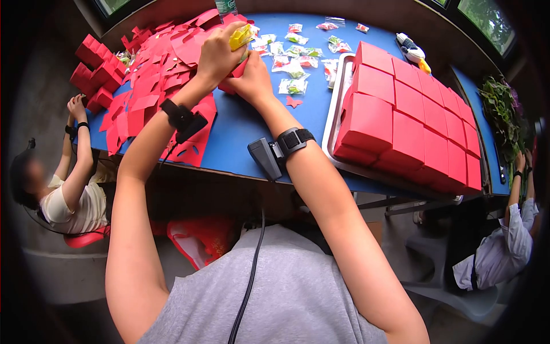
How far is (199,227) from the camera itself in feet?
2.711

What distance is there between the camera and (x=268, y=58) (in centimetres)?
38.8

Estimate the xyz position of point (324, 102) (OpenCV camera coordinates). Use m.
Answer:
(0.098, -0.128, 0.345)

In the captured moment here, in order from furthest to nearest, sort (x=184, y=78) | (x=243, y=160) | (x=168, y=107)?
1. (x=184, y=78)
2. (x=243, y=160)
3. (x=168, y=107)

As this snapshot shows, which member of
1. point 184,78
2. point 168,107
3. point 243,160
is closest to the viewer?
point 168,107

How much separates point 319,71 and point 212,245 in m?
0.820

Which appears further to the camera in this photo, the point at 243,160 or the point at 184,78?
the point at 184,78

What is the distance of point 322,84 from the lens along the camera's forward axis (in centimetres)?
35.4

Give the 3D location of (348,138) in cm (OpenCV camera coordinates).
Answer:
(10.2, -3.6, 23.7)

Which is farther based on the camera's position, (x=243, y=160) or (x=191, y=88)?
(x=243, y=160)

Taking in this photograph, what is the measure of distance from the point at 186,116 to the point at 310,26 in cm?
46.5

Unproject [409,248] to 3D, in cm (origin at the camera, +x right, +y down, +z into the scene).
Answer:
(97.8, 62.8, 92.6)

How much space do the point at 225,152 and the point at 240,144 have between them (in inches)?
1.29

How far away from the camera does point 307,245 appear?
1.335ft

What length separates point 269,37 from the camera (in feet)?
1.329

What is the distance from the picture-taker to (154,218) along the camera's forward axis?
0.785 metres

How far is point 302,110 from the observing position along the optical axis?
1.122ft

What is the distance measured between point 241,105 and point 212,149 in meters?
0.111

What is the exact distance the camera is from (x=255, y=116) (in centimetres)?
35.0

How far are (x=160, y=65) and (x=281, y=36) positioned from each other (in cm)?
35.5

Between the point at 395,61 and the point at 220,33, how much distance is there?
34.4 cm

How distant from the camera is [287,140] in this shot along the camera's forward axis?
265 millimetres
